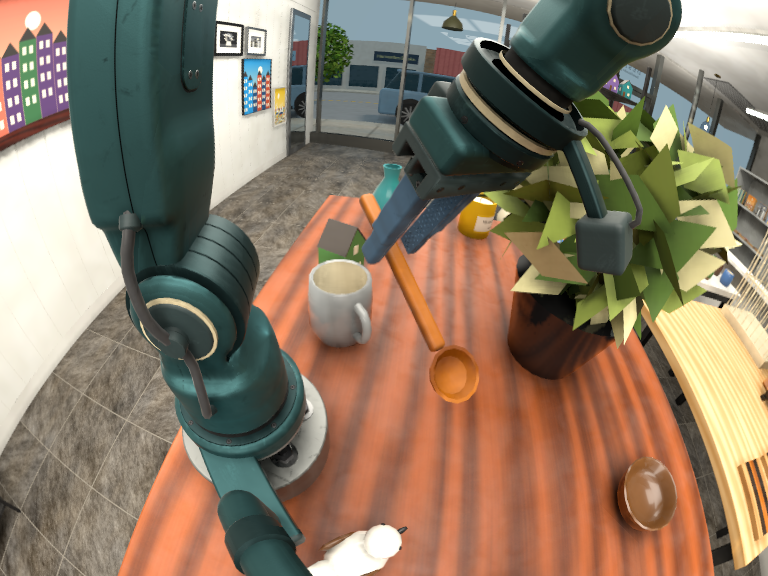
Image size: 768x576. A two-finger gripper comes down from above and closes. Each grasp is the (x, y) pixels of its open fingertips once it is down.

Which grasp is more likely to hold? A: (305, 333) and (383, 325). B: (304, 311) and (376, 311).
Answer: B

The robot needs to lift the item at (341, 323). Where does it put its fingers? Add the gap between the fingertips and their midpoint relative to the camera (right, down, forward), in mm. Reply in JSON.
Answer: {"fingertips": [[303, 299], [376, 302]], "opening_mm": 90, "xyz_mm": [-54, 15, 383]}

